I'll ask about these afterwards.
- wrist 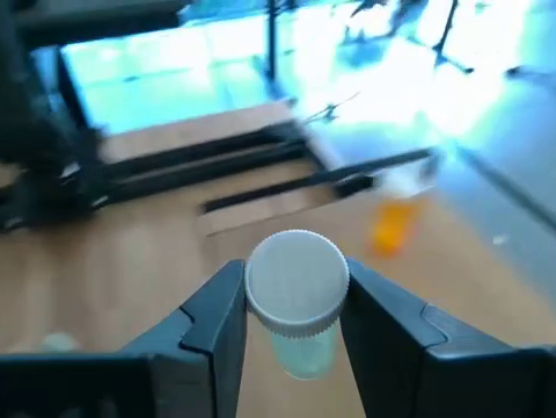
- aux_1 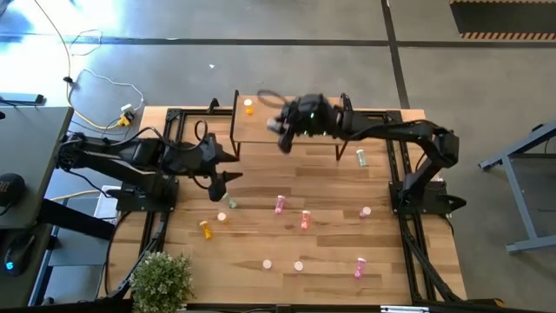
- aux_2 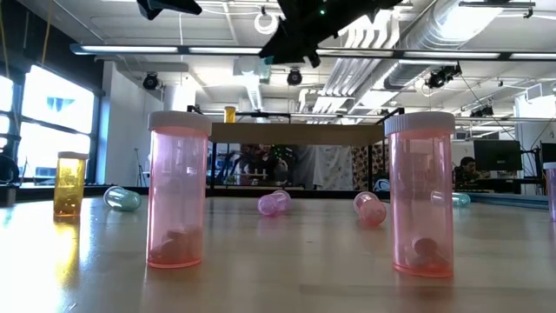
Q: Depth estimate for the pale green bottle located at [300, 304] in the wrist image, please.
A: ~8.7 cm
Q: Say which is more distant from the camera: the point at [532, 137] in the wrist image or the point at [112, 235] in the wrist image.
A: the point at [532, 137] in the wrist image
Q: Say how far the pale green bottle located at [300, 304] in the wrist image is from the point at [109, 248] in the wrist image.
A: ~43.9 cm
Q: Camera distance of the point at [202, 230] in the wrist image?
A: ~49.0 cm
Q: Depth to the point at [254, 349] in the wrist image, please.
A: ~37.8 cm
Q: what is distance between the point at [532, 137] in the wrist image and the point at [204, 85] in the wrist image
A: ~201.5 cm
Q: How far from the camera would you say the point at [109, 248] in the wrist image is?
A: ~46.6 cm
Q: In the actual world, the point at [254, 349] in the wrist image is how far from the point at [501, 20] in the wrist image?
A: ~407.2 cm
